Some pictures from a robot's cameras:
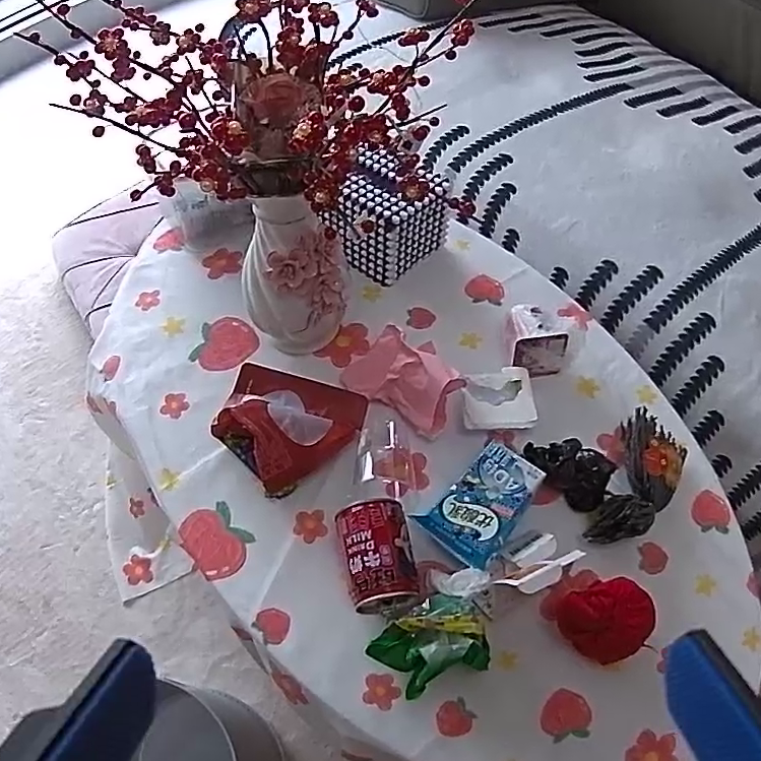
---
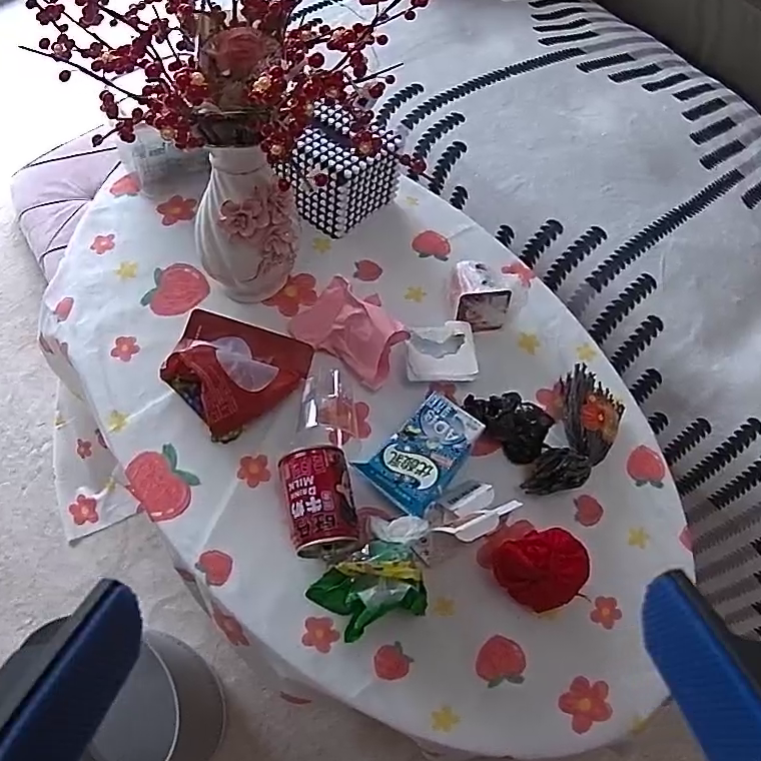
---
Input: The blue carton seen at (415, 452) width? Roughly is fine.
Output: 7 cm
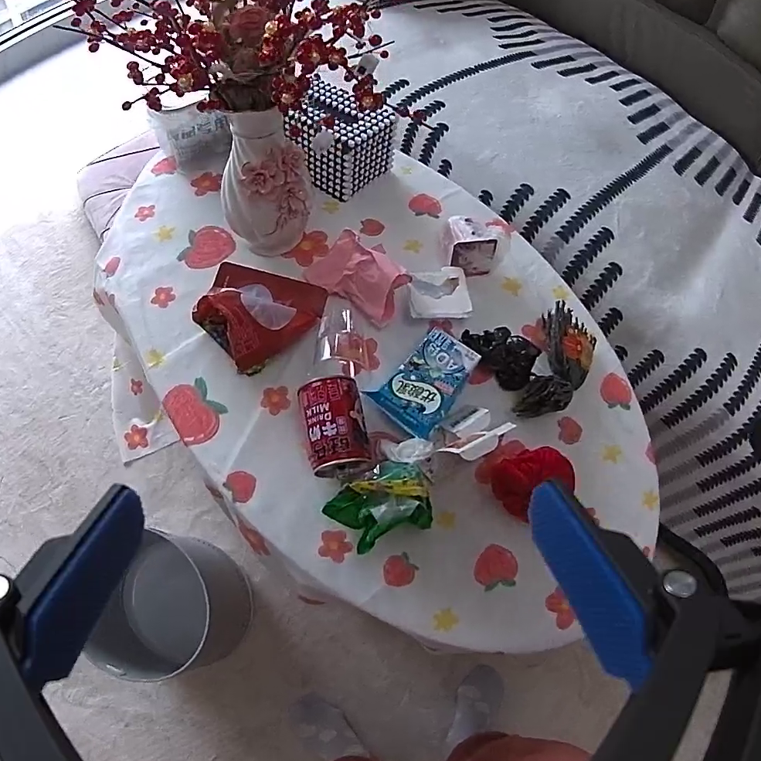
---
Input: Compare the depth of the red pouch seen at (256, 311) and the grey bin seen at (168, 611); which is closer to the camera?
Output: the red pouch
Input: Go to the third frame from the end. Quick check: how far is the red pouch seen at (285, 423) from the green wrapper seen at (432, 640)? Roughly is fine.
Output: 25 cm
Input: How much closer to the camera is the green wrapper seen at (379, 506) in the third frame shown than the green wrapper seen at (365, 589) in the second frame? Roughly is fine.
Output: 9 cm
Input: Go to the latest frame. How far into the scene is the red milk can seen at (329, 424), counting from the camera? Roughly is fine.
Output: 45 cm
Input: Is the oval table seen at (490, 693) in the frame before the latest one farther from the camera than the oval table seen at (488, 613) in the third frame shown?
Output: yes
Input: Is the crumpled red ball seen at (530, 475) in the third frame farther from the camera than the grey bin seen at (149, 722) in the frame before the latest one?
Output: no
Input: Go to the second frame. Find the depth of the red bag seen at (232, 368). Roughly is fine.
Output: 59 cm
